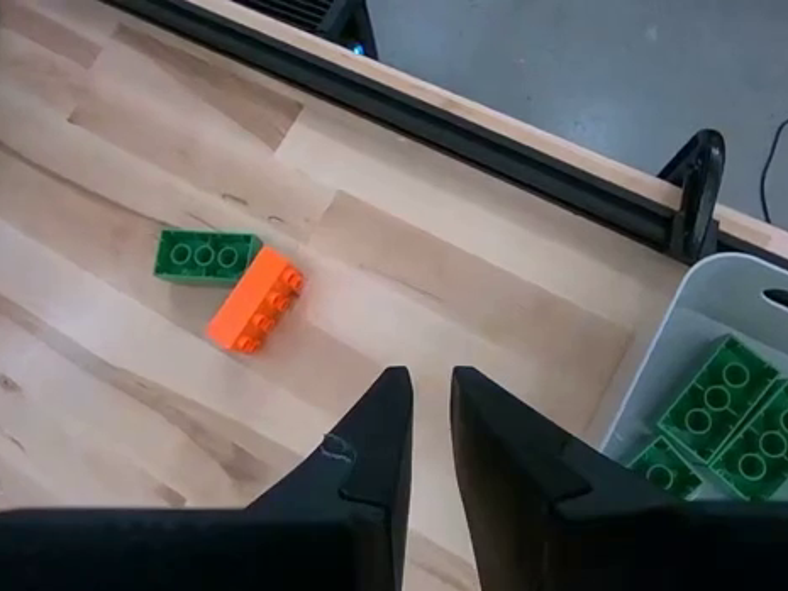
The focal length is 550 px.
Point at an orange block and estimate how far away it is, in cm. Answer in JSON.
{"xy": [265, 293], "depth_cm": 32.8}
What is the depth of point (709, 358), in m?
0.298
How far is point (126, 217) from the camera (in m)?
0.387
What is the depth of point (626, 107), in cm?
122.4
